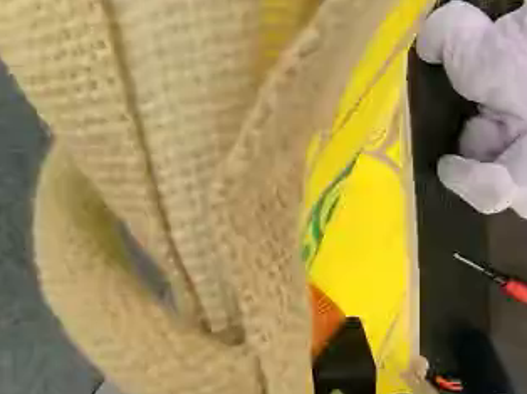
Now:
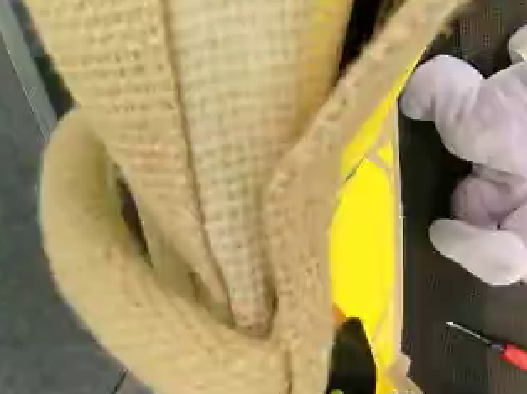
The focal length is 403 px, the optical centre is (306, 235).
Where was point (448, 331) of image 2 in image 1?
[453, 260]
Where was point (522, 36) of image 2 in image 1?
out of view
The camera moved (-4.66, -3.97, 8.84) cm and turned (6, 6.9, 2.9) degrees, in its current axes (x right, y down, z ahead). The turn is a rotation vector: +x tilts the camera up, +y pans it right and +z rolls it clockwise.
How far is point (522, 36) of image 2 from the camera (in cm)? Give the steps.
Match in image 1: out of view, so can't triangulate
Estimated depth ~ 45.6 cm
